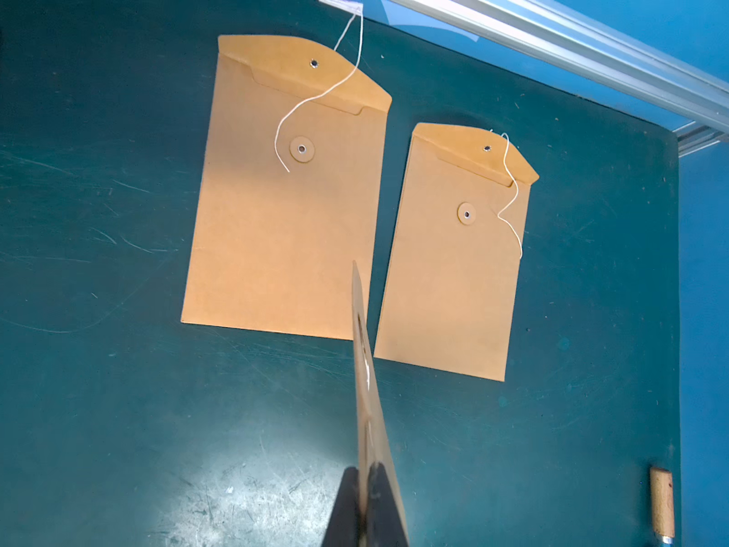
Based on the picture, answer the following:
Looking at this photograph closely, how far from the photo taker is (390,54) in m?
0.357

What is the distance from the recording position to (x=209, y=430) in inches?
10.43

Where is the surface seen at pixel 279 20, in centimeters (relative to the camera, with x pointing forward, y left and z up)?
(32.2, 8.4, 23.3)

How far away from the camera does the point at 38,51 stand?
260mm

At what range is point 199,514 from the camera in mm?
255

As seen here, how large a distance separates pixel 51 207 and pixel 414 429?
379mm

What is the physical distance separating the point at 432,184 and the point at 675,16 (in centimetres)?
29.8

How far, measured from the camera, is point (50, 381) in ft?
0.775

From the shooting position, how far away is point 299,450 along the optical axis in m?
0.286

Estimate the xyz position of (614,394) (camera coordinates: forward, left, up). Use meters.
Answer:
(0.416, -0.348, -0.158)

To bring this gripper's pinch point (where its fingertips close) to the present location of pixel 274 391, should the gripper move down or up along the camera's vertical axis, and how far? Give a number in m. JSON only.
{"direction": "down", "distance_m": 0.048}

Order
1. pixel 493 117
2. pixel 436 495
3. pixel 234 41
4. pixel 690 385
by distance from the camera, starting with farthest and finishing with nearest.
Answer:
pixel 690 385
pixel 493 117
pixel 436 495
pixel 234 41

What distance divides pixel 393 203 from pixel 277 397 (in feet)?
0.726

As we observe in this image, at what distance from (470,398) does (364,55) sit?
0.375 meters

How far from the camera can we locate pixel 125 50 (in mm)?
279

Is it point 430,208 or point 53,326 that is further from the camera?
point 430,208

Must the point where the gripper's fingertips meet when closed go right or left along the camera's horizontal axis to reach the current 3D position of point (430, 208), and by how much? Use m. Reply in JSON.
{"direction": "right", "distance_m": 0.075}

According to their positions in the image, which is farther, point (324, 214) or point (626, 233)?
point (626, 233)

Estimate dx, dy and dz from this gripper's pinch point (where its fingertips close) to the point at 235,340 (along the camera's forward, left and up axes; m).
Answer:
(0.188, 0.118, -0.002)

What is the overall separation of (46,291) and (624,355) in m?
0.659

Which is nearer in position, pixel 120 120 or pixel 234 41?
pixel 120 120

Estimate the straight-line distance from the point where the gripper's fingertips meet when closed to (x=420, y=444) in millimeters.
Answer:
267

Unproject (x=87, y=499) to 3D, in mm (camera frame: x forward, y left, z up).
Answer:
(234, 225, -171)

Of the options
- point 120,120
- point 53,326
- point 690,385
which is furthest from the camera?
point 690,385

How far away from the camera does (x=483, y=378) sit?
1.159 feet

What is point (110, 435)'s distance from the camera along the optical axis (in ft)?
0.798

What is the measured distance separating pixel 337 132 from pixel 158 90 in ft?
0.529
